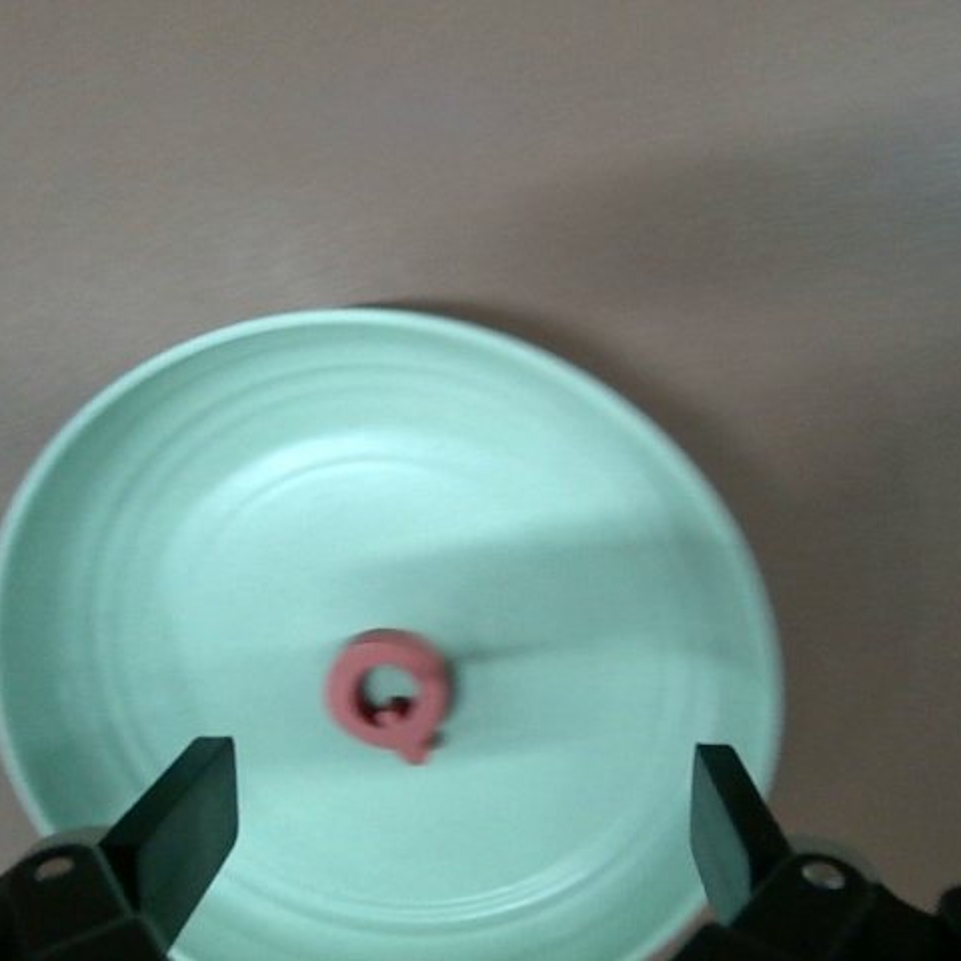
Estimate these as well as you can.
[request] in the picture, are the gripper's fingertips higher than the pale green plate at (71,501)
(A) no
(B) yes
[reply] A
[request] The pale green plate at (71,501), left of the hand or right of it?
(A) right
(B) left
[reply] B
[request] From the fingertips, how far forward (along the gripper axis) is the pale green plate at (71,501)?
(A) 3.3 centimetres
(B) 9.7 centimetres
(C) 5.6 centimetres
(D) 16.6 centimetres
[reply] A
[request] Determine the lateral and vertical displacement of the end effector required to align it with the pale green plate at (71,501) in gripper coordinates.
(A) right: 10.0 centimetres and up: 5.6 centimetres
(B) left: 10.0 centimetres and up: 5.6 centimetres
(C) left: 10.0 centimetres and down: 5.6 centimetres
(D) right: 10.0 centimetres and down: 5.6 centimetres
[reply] B
